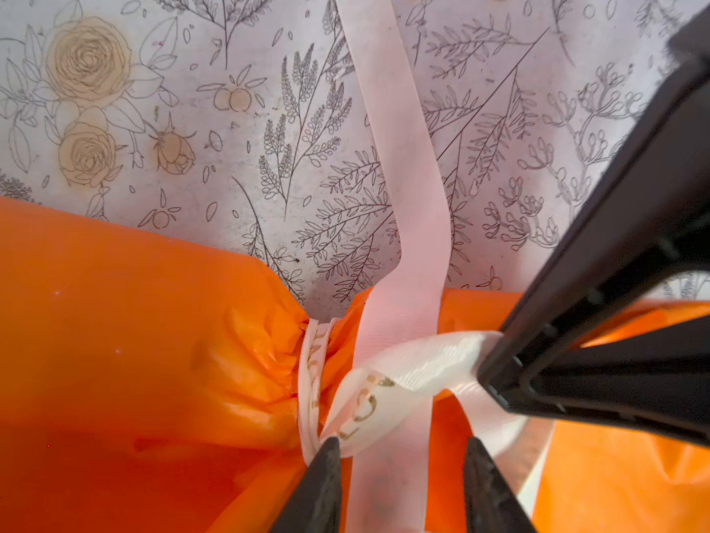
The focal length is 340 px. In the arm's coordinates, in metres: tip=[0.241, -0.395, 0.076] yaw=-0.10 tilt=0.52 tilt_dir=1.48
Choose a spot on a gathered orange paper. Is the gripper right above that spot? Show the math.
Gathered orange paper: pixel (116, 343)
Where the gripper would land: (400, 444)
Error right in the image ~ -0.079 m
Error up in the image ~ 0.029 m
Image right, in the arm's axes = (cos(yaw), sin(yaw)) = (cos(-0.10), sin(-0.10)) = (0.995, -0.100)
Image up, in the arm's axes = (-sin(yaw), cos(yaw)) = (0.100, 0.995)
Move = error right * image right + error up * image up = -0.079 * (0.995, -0.100) + 0.029 * (0.100, 0.995) = (-0.076, 0.037) m
Goal = tip + move = (0.241, -0.395) + (-0.076, 0.037) = (0.165, -0.358) m
Distance to move = sqrt((-0.076)**2 + 0.037**2) = 0.085 m
Lined up (within 0.02 m)? 0.085 >= 0.02, so no
